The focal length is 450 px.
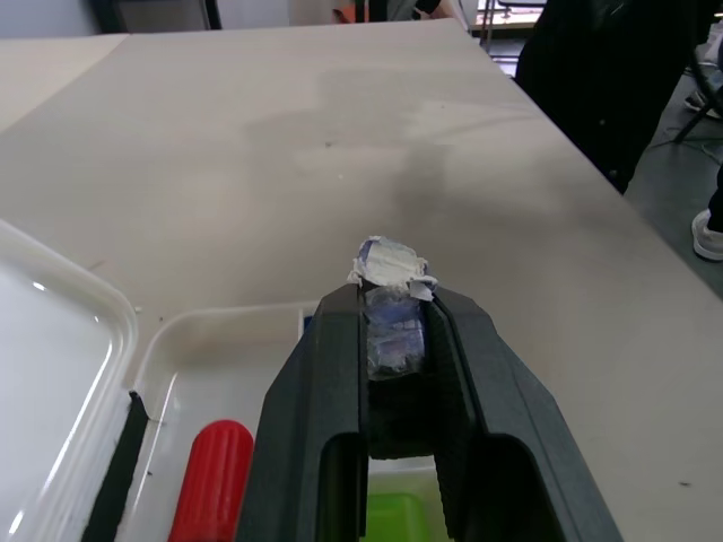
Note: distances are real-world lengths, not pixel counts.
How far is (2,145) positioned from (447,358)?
1.154 feet

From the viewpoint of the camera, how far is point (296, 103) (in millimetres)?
333

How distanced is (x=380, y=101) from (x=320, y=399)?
30.9 cm

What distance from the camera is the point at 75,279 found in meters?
0.150

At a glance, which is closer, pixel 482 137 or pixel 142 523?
pixel 142 523

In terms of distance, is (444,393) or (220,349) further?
(220,349)

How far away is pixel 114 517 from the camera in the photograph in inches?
4.39

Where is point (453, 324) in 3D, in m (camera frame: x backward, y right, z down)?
(-0.075, 0.016, 0.009)

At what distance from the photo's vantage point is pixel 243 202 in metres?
0.227

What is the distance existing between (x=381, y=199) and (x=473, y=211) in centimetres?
4.7

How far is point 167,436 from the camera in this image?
0.128 meters

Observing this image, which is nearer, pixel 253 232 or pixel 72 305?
pixel 72 305

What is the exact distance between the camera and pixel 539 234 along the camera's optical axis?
0.662ft

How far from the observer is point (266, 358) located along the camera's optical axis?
14.7 cm

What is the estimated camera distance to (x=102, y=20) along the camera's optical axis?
0.981m

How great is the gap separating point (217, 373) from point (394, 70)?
33.4 centimetres

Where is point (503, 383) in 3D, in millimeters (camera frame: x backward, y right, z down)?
(-65, 21, 16)
